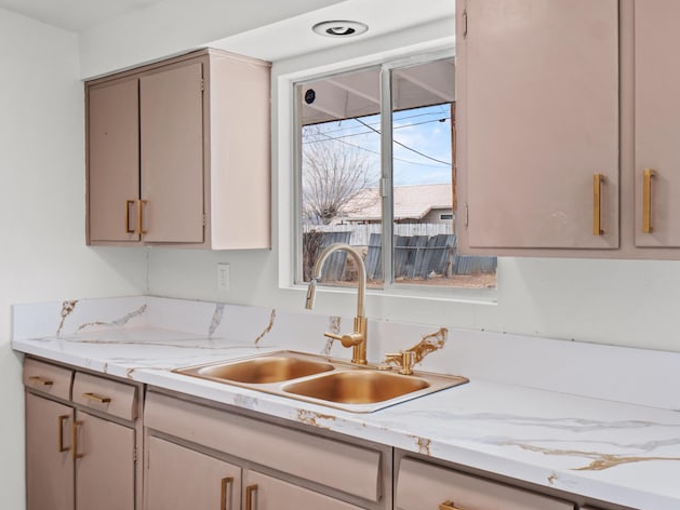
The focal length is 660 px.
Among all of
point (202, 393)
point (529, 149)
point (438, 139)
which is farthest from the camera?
point (438, 139)

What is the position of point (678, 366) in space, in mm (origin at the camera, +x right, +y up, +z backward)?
(858, -284, -1684)

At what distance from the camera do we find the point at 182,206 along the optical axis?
8.53 ft

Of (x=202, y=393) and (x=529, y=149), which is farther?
(x=202, y=393)

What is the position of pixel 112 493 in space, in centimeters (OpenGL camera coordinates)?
(-82, -86, -240)

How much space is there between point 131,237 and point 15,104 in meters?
0.74

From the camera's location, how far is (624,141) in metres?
1.49

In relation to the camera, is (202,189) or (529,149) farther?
(202,189)

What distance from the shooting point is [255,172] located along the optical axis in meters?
2.66

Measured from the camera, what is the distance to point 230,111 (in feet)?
8.40

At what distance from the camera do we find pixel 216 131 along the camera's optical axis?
2504mm

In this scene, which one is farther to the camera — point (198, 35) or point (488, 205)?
point (198, 35)

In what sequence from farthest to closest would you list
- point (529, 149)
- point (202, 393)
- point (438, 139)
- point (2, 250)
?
point (2, 250)
point (438, 139)
point (202, 393)
point (529, 149)

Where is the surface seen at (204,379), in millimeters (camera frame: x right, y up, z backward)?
(-418, -387, -2060)

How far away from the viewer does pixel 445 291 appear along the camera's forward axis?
2.31 metres

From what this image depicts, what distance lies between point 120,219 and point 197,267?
1.31 feet

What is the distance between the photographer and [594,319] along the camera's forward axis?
73.1 inches

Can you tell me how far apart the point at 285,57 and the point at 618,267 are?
1521mm

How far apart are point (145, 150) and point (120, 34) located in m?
0.52

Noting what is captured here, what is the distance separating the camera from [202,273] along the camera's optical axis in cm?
301

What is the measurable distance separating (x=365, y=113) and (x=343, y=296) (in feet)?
2.33

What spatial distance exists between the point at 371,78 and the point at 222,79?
1.86 ft

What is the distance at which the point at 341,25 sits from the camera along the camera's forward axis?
2.24 metres
